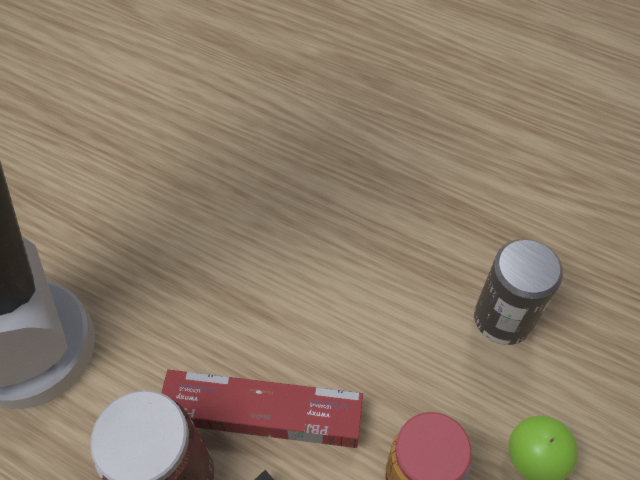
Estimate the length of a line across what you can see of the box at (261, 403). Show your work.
Physical size ≈ 5.5 cm
Opposite edges: (257, 435), (264, 381)
Size in the image = √((264 - 257)² + (435 - 381)²) = 54 px
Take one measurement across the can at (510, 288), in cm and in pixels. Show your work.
Physical size ≈ 6.3 cm
Opposite edges: (487, 277), (546, 306)
Size in the image = √((546 - 487)² + (306 - 277)²) = 66 px
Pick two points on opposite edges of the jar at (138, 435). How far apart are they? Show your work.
Physical size ≈ 8.7 cm
Opposite edges: (91, 435), (198, 435)
Size in the image = 198 - 91 = 107 px
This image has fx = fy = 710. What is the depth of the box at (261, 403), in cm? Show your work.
Depth = focal length × physical size / size in the image = 710 × 5.5 / 54 = 72.3 cm
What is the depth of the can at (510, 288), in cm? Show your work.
Depth = focal length × physical size / size in the image = 710 × 6.3 / 66 = 67.8 cm
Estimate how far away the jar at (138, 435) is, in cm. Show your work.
Depth = focal length × physical size / size in the image = 710 × 8.7 / 107 = 57.7 cm
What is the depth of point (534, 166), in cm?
89.6
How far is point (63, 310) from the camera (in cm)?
76.0
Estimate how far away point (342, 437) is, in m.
0.688
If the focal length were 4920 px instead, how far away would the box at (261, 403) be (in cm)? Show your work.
Depth = focal length × physical size / size in the image = 4920 × 5.5 / 54 = 501.1 cm
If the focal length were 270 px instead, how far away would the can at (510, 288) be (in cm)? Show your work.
Depth = focal length × physical size / size in the image = 270 × 6.3 / 66 = 25.8 cm
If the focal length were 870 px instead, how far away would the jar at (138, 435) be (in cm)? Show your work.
Depth = focal length × physical size / size in the image = 870 × 8.7 / 107 = 70.7 cm
